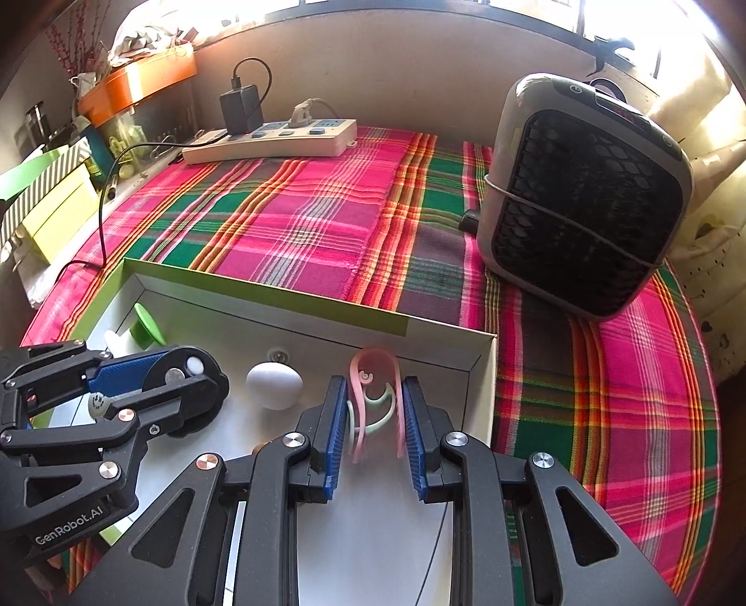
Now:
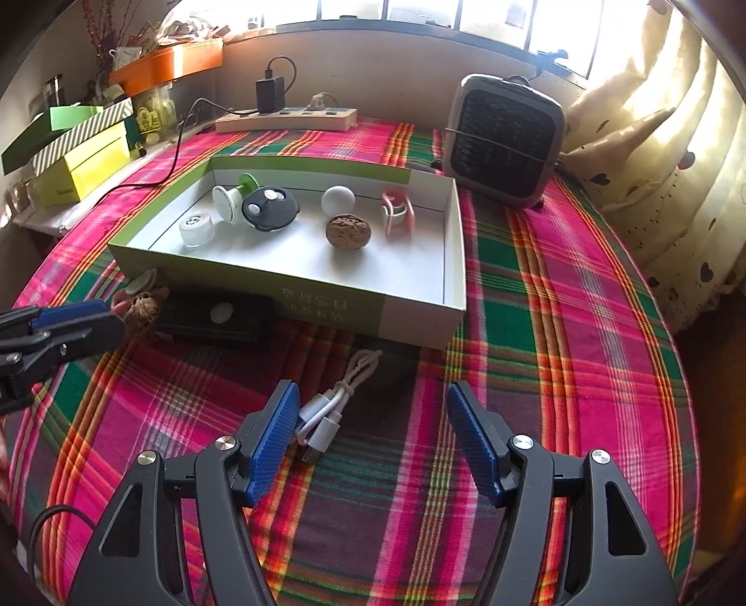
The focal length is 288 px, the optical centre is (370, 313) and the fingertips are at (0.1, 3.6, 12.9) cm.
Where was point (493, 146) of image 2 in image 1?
[568, 228]
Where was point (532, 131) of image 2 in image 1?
[639, 205]
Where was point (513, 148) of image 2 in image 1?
[601, 234]
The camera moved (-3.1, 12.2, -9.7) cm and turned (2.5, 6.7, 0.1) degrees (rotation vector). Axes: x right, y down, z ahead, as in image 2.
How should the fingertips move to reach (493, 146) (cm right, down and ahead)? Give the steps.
In image 1: (568, 228)
Lens distortion: too large to triangulate
Estimated depth ≈ 22.4 cm
Right of the camera ≈ 11.8 cm
Down from the camera ≈ -16.0 cm
From the fingertips = (right, down, depth) - fingertips = (11.8, -16.0, 22.4) - (0.1, 3.6, 12.9) = (11.7, -19.6, 9.5) cm
Between the fingers? no
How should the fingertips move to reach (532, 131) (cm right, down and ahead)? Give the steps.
In image 1: (639, 205)
Lens distortion: too large to triangulate
Estimated depth ≈ 19.5 cm
Right of the camera ≈ 14.9 cm
Down from the camera ≈ -16.8 cm
From the fingertips = (right, down, depth) - fingertips = (14.9, -16.8, 19.5) - (0.1, 3.6, 12.9) = (14.8, -20.4, 6.6) cm
Between the fingers? no
